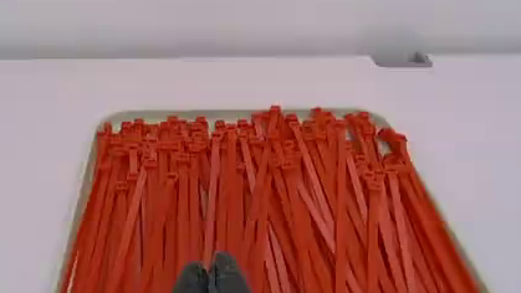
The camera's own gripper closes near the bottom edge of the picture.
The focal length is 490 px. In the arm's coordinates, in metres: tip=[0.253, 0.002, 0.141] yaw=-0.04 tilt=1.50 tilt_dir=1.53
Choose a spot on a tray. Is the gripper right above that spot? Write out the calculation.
Tray: at (95, 163)
Going straight down, the gripper lands: below the picture
Offset right in the picture ≈ -0.093 m
Offset up in the picture ≈ 0.252 m
Picture right, in the arm's axes = (cos(yaw), sin(yaw)) = (cos(-0.04), sin(-0.04)) = (0.999, -0.040)
Picture up, in the arm's axes = (-sin(yaw), cos(yaw)) = (0.040, 0.999)
Move = offset right × picture right + offset up × picture up = -0.093 × (0.999, -0.040) + 0.252 × (0.040, 0.999) = (-0.083, 0.255) m
New position = tip + move = (0.253, 0.002) + (-0.083, 0.255) = (0.170, 0.257) m
Length of the move = √((-0.083)² + 0.255²) = 0.268 m
Lined up (within 0.02 m)? 0.268 ≥ 0.02, so no
